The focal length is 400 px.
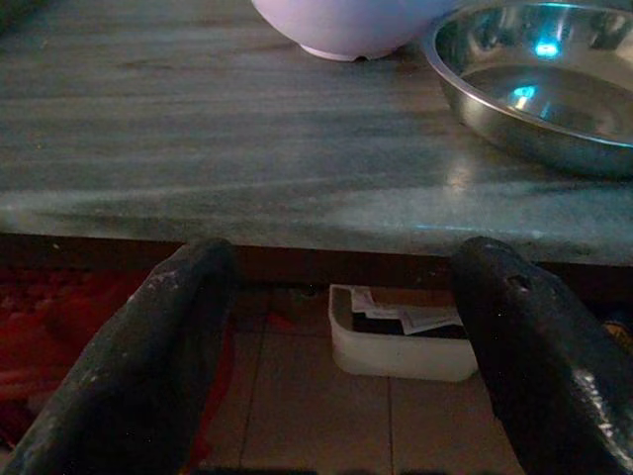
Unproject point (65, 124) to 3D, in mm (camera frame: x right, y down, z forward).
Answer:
(-144, -63, 225)

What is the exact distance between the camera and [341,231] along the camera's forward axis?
17.9 cm

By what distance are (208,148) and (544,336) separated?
0.184 metres

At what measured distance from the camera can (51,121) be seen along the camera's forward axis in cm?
22.6

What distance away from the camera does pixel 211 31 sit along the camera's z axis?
302 mm

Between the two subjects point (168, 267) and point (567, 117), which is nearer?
point (168, 267)

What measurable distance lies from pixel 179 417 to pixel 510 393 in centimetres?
5.9

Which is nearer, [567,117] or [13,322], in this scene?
[567,117]

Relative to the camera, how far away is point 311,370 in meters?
0.806

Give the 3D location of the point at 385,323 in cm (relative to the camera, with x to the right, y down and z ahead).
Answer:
(12.2, 16.3, 75.1)

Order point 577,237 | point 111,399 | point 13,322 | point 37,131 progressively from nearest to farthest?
point 111,399, point 577,237, point 37,131, point 13,322

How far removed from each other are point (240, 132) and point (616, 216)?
0.186 metres

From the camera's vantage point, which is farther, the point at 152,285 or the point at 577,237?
the point at 577,237

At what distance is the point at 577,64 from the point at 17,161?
0.320m

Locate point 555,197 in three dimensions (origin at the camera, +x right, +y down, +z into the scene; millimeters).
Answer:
(109, -18, 184)

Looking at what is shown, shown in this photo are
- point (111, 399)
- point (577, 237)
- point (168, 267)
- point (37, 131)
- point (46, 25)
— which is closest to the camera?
point (111, 399)

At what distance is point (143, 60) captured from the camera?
0.272 meters

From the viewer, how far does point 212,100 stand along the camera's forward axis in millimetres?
240

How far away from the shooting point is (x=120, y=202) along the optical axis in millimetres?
189

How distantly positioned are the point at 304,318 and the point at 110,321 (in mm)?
803

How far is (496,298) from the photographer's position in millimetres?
78

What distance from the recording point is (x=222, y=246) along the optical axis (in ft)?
0.308

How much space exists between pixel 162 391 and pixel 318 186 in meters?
0.140
